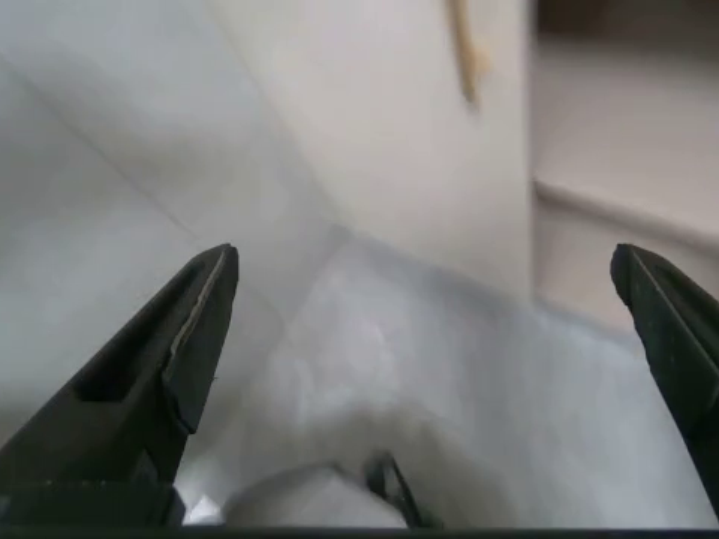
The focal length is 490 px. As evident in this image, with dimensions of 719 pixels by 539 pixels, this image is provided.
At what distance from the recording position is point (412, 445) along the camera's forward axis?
86.5 centimetres

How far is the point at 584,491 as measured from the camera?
0.744 metres

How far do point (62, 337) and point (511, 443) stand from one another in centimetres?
70.0

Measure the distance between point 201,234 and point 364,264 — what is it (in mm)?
391

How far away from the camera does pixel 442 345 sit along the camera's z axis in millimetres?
930

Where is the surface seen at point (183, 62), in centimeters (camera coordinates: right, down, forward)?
(-22.1, -26.3, 62.7)

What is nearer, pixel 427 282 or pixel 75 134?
pixel 75 134

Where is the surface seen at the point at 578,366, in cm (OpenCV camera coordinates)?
(38.8, 17.1, 83.5)

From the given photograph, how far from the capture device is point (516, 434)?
817mm

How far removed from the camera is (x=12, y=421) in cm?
66.7

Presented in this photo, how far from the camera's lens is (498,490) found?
78.6 cm

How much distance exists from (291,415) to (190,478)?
0.746 feet

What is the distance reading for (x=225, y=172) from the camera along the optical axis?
2.465 ft

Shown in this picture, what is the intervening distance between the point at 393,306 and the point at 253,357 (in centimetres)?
29.5

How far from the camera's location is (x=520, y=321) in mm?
899

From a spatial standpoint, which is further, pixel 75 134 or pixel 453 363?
pixel 453 363

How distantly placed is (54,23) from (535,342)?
83.0cm

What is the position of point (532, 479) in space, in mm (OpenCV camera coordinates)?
(283, 345, 777)

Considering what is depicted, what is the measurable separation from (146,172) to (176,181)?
4.5 centimetres

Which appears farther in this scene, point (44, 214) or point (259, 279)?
point (259, 279)

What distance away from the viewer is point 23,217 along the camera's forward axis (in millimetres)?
579
